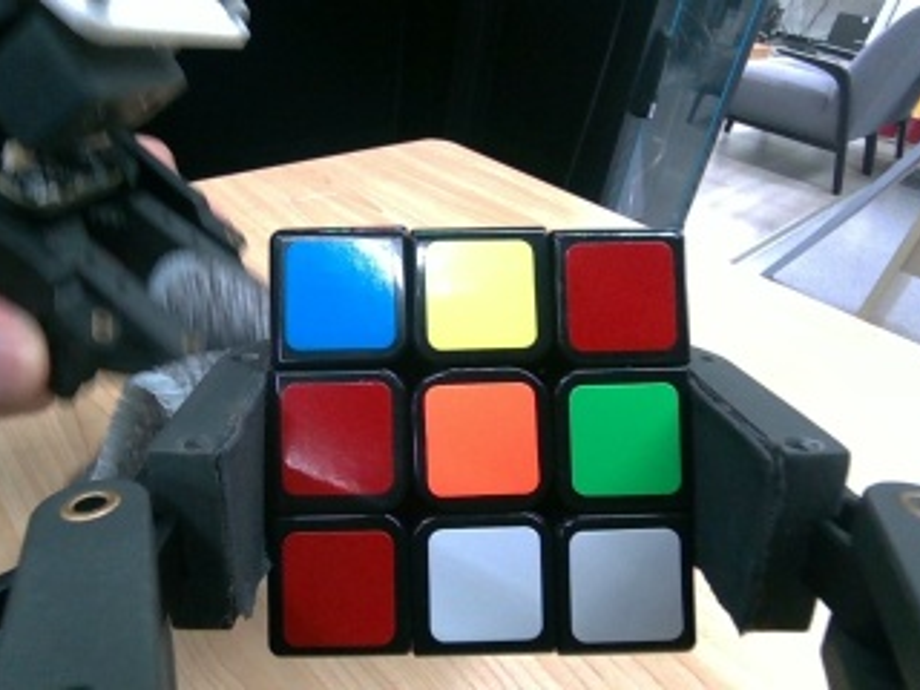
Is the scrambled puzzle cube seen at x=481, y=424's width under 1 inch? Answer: no
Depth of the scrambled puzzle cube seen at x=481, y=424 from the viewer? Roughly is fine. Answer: That's 3 inches.
